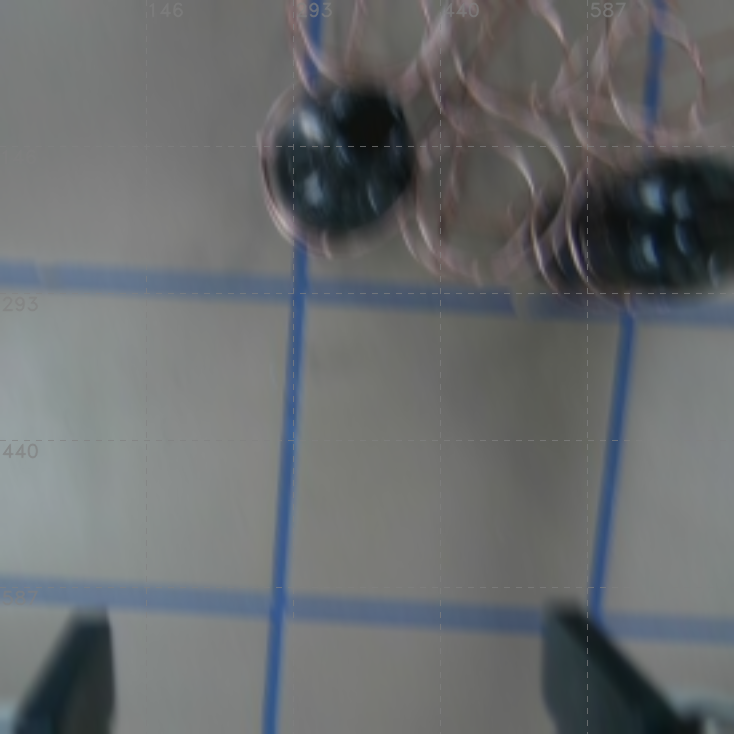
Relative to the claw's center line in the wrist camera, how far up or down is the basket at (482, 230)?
up 4.8 in
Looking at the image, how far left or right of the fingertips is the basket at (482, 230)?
right 5.4 in
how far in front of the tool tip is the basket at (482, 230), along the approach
13.9 in
